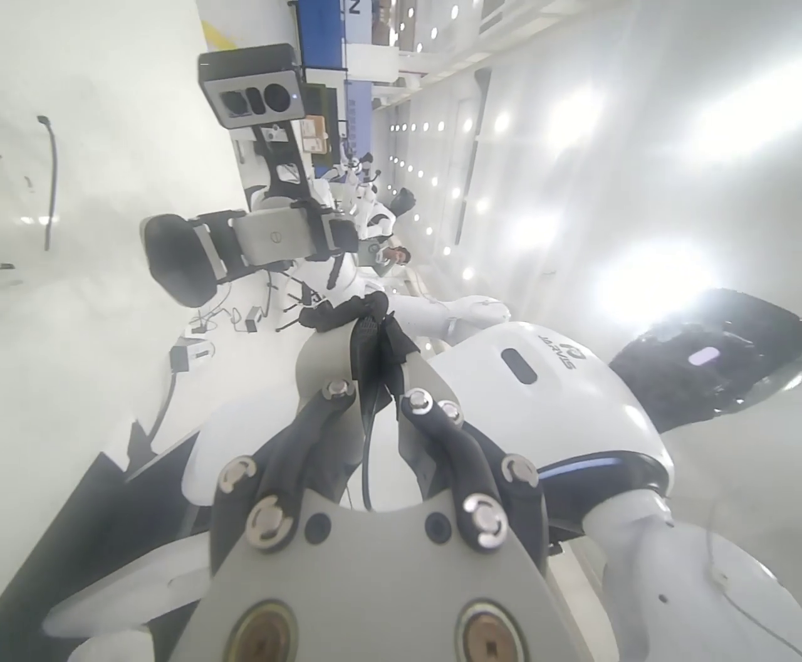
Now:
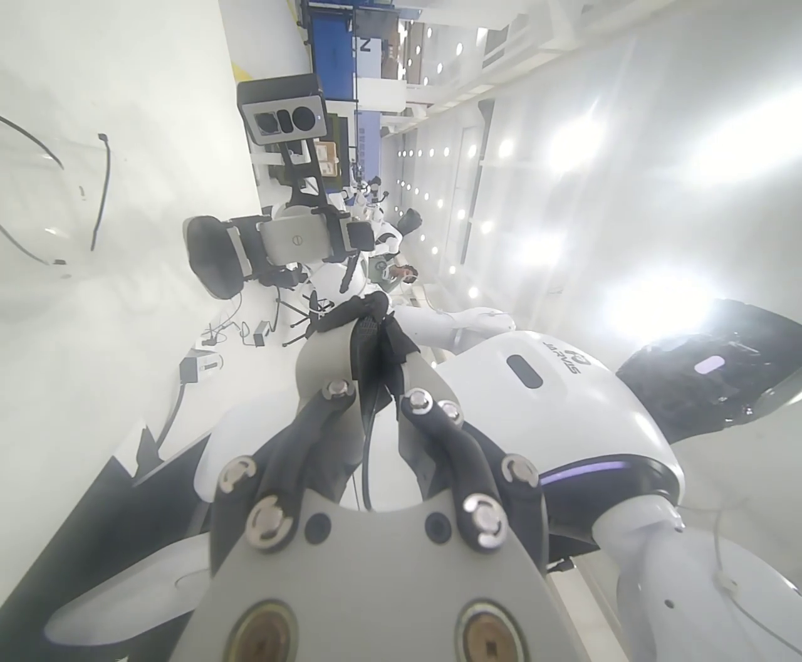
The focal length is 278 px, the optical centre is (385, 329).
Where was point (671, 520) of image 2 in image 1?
[661, 513]
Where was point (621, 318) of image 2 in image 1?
[613, 299]
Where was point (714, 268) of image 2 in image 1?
[707, 248]
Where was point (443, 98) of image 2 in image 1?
[437, 67]
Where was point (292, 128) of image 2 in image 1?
[264, 109]
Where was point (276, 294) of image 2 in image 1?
[266, 278]
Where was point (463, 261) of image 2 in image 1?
[457, 241]
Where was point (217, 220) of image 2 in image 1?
[181, 219]
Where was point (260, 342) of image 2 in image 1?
[253, 328]
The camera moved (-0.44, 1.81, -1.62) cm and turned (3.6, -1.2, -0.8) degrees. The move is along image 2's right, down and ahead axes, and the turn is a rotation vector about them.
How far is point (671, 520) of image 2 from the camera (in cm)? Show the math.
Same point in image 1: (661, 513)
Lens distortion: small
With the camera's turn undone = (661, 513) rotated by (-3.6, 1.2, 0.8) degrees = (683, 548)
Parallax in y = 548 - 520 = 28 px
Pixels from centre = 548 - 329 = 219 px
Depth = (focal length · move down - pixels from centre · move ahead) / parallax = (278 · 1.81 - 219 · (-1.62)) / 28 = (503.18 - (-354.78)) / 28 = 857.96 / 28 = 30.6 cm
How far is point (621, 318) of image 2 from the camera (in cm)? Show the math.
Same point in image 1: (613, 299)
Lens distortion: small
With the camera's turn undone = (613, 299) rotated by (-3.6, 1.2, 0.8) degrees = (622, 319)
Parallax in x = 622 - 621 = 1 px, too small to triangulate
Depth by eye ≈ 323.2 cm
